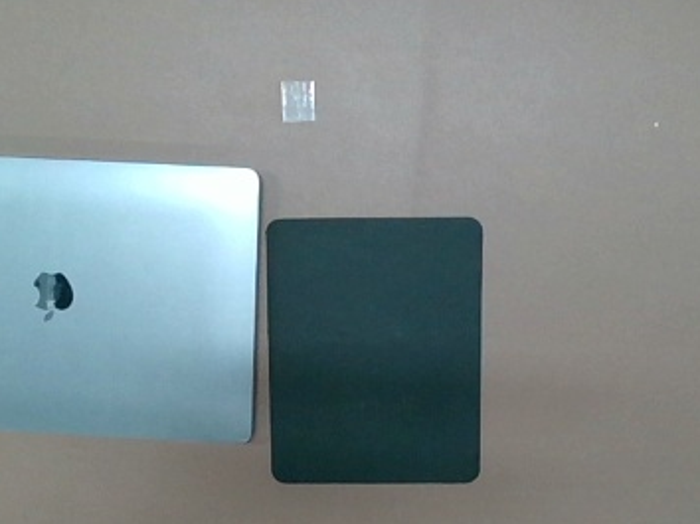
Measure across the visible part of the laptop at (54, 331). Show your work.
Physical size: about 20.8 cm
Endpoints: (50, 432), (62, 161)
Apparent size = sqrt((62 - 50)^2 + (432 - 161)^2) = 271 px
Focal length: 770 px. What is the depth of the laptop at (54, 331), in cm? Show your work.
Distance from the camera = focal length * physical size / apparent size = 770 * 20.8 / 271 = 59.1 cm
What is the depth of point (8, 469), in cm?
61.0
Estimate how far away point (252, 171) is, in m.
0.559
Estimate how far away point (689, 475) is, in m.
0.599
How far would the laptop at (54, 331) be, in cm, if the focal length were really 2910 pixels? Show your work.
Distance from the camera = focal length * physical size / apparent size = 2910 * 20.8 / 271 = 223.4 cm
